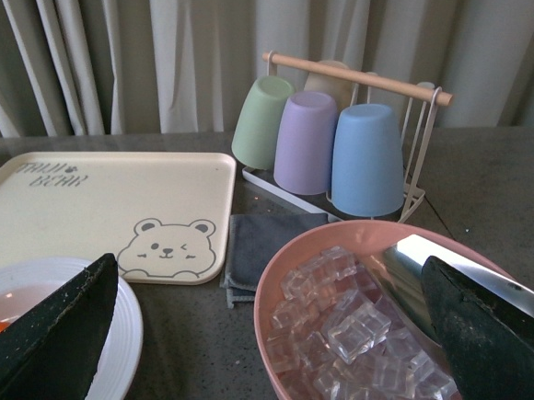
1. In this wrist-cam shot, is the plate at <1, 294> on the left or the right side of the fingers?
left
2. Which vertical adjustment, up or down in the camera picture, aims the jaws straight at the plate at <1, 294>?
down
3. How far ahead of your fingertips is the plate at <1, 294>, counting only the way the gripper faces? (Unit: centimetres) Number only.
17.5
